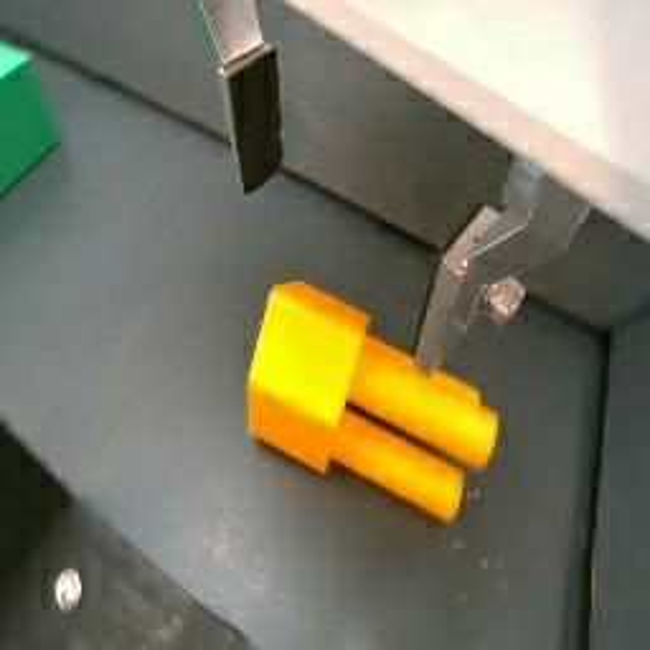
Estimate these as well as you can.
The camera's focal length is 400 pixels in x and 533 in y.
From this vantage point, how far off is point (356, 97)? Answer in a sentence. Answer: Its depth is about 27.3 centimetres.
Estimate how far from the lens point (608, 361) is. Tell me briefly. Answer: About 22.9 centimetres.
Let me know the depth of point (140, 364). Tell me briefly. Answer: Somewhere near 22.4 centimetres.
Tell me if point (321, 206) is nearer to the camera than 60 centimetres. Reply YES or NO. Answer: YES
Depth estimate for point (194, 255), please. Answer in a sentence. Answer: I'd estimate 26.3 centimetres.
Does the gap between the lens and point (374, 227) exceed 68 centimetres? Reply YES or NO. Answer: NO
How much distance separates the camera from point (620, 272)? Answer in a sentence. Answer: The depth is 22.8 centimetres.
